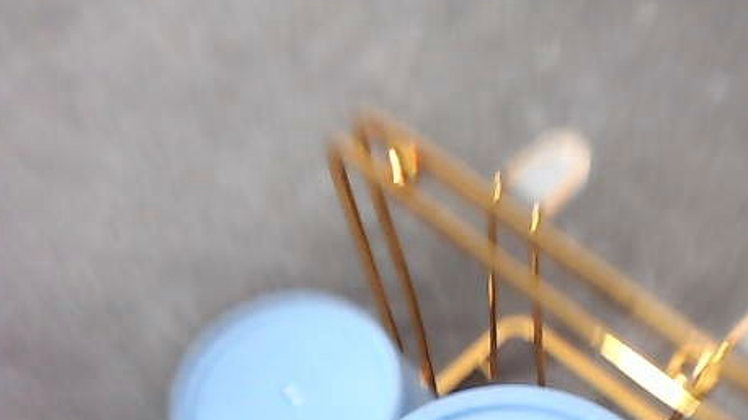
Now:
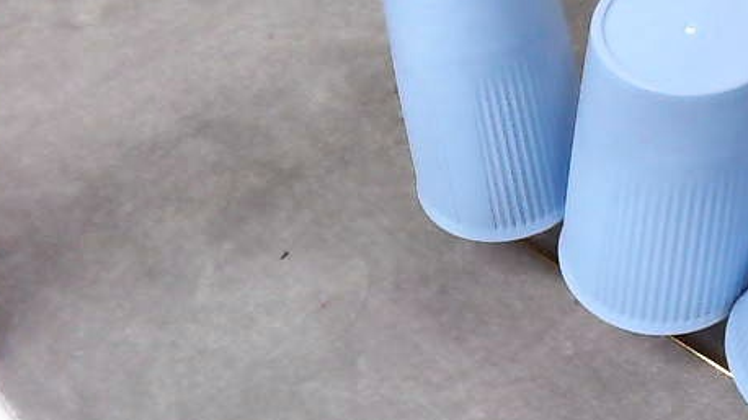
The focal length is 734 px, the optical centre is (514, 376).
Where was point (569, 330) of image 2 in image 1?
out of view
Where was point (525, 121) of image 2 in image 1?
out of view
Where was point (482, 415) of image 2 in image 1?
out of view
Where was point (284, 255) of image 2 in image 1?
out of view
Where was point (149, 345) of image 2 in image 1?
out of view
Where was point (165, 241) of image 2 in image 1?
out of view
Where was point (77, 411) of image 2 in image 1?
out of view
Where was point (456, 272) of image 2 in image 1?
out of view
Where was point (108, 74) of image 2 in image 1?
out of view
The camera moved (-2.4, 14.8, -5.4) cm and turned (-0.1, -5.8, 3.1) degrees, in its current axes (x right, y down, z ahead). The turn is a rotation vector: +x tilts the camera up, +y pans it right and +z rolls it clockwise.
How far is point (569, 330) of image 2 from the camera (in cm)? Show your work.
Same point in image 1: out of view, so can't triangulate
Depth ≈ 33.9 cm
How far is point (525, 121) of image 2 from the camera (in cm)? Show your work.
Same point in image 1: out of view, so can't triangulate
Depth ≈ 27.2 cm
